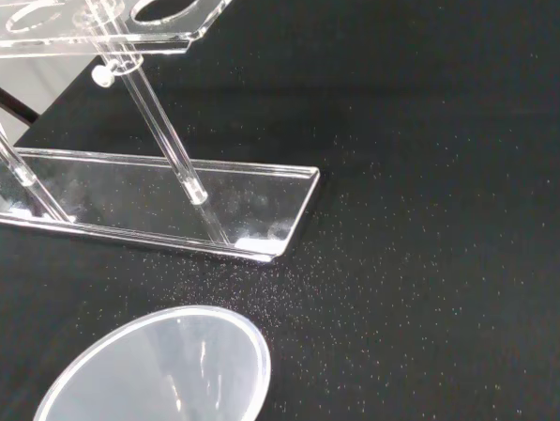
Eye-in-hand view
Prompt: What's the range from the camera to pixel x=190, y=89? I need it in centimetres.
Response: 64.3 centimetres

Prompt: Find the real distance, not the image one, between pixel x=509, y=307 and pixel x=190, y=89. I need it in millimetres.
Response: 424 millimetres

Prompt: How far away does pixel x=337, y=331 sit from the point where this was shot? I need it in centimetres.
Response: 37.9 centimetres

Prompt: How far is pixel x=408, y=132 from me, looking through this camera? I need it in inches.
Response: 19.3 inches

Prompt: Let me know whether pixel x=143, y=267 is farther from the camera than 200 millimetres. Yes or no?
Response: Yes

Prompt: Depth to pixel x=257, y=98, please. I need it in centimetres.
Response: 59.3 centimetres

